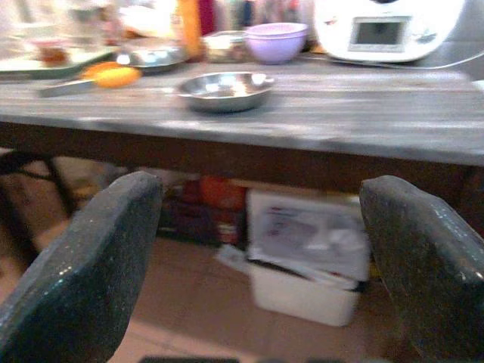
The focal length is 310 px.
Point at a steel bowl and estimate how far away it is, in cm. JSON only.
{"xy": [223, 89], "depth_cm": 51.5}
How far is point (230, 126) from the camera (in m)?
0.406
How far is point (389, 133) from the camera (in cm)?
36.8
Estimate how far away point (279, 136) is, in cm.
37.7
